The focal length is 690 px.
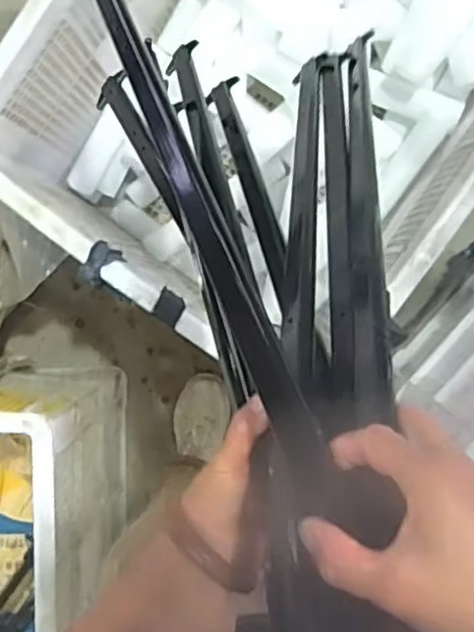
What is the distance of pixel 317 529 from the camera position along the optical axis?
1.189 ft

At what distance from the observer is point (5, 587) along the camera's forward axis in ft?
4.435

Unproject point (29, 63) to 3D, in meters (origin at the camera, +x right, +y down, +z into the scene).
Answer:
(-0.272, -0.333, 0.856)

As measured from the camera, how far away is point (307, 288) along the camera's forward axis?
53.1 cm

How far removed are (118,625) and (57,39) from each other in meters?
0.740

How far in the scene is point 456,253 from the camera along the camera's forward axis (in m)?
1.320

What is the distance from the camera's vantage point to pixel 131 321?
1365 millimetres

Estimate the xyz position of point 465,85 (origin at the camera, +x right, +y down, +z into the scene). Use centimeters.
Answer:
(37.5, -38.4, 113.3)

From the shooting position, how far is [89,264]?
0.814m

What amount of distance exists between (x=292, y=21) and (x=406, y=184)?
0.333m

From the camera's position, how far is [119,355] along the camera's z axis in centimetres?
137.0

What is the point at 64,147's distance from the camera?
1.136 meters

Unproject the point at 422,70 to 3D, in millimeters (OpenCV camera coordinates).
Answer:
(304, -409, 1126)

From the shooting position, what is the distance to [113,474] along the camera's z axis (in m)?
1.328

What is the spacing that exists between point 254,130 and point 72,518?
28.41 inches
